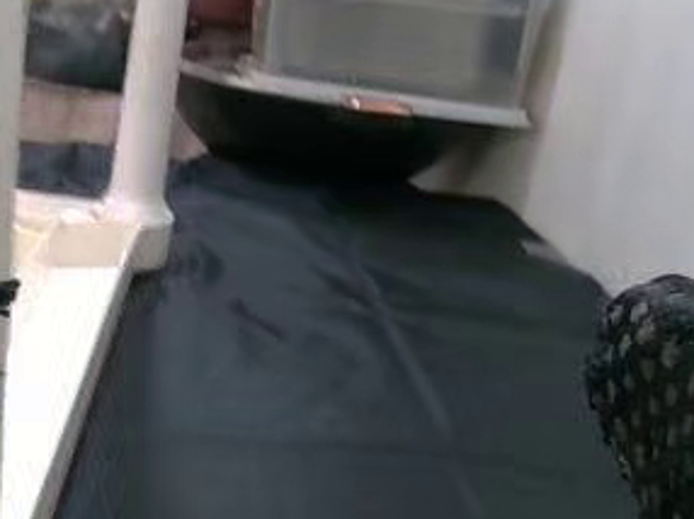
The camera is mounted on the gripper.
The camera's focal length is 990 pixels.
Operator: What depth does the camera see pixel 692,440 at?
(1) 41.0 cm
(2) 8.8 cm
(3) 19.0 cm
(4) 88.5 cm
Robot: 2
Operator: how far is it pixel 343,437 to pixel 370,299
(1) 10.2 cm
(2) 20.2 cm
(3) 14.4 cm
(4) 7.2 cm
Robot: 2
Operator: Pixel 692,440 to pixel 253,69, how far?
(1) 256.5 cm
(2) 87.5 cm
(3) 149.8 cm
(4) 439.1 cm
Robot: 2
Operator: Pixel 343,437 nearer to the lens than pixel 253,69?
(1) Yes
(2) No
Robot: 1
Operator: i need the depth for pixel 362,173
(1) 45.8 cm
(2) 99.9 cm
Robot: 2
